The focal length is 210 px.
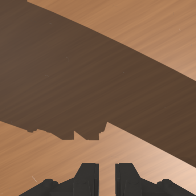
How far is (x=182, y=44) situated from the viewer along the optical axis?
0.527 feet

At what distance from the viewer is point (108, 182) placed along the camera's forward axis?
0.561 feet

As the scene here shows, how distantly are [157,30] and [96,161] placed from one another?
0.382 feet

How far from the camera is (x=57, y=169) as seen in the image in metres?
0.17

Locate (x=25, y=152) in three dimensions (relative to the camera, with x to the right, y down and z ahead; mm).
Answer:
(-60, 45, 174)

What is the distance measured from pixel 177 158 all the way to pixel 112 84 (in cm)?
8.0

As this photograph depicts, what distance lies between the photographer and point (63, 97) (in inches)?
6.67

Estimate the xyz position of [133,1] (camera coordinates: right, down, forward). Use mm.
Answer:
(28, -76, 161)

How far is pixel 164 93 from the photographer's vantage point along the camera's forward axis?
16.4 cm

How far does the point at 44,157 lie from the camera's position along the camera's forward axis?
17.3cm

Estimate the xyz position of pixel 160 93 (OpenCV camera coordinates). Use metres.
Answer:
(0.050, -0.004, 0.164)

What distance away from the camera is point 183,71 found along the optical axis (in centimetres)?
16.2

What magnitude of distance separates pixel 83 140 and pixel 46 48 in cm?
8.1

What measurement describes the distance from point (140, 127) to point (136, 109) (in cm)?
1.5

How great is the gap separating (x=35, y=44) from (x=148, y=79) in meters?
0.10

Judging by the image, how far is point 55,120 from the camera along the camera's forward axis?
0.561ft

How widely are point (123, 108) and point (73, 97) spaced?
42mm

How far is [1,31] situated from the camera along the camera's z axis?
170 mm
